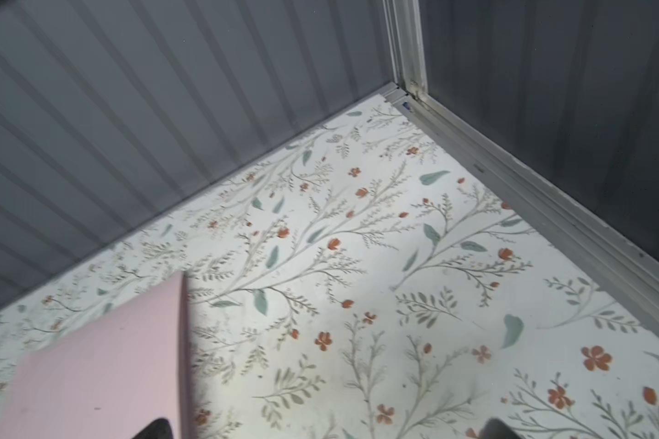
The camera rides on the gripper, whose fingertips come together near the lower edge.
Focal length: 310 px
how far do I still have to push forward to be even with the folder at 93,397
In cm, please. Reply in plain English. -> The remaining forward travel before the fingers are even with the folder at 93,397 is 18.1 centimetres.
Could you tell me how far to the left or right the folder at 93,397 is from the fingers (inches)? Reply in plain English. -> Lining my fingers up with the folder at 93,397 takes a sideways move of 10.0 inches left.
